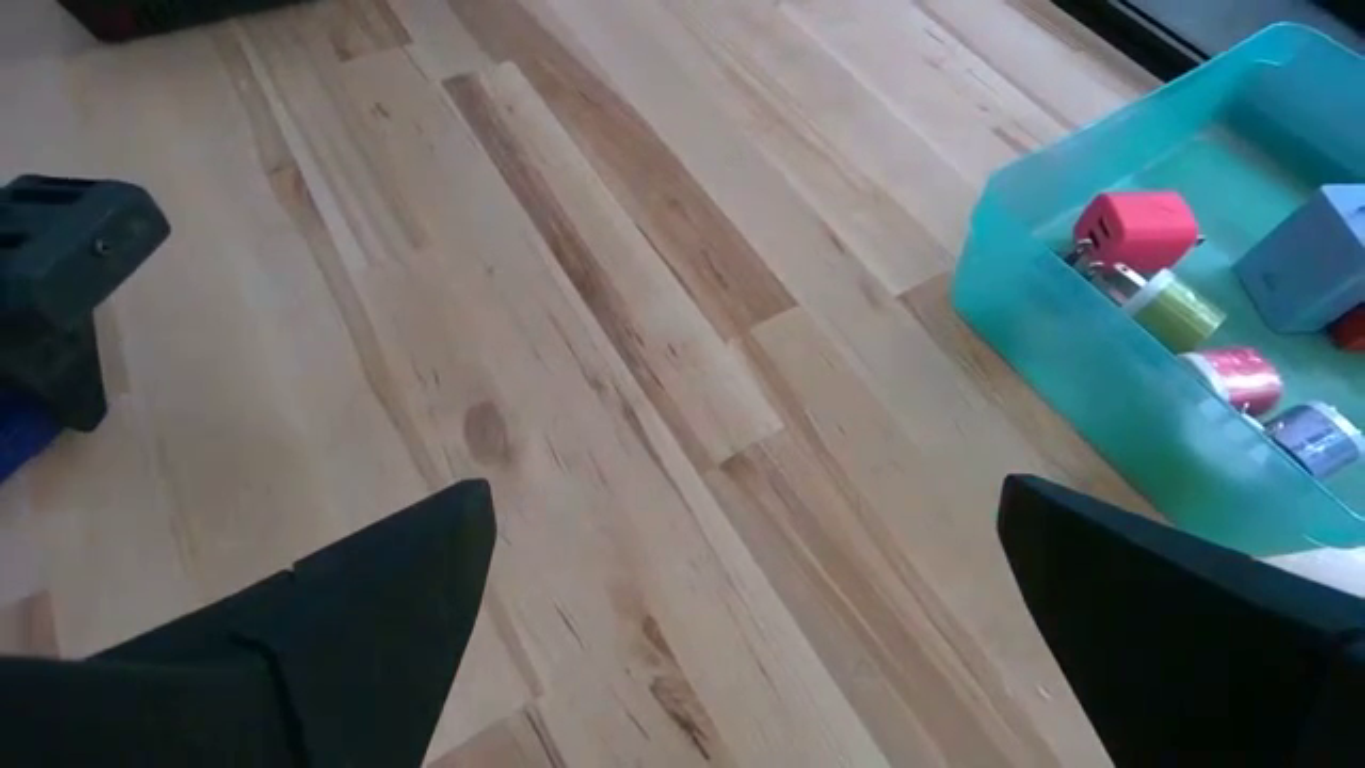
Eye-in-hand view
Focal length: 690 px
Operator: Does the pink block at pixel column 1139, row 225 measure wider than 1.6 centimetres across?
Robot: Yes
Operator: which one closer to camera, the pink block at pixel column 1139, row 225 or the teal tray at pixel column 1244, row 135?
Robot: The pink block
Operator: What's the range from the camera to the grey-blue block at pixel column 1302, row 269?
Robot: Approximately 32.4 centimetres
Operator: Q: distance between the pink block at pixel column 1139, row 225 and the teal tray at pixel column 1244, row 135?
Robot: Approximately 16.6 centimetres
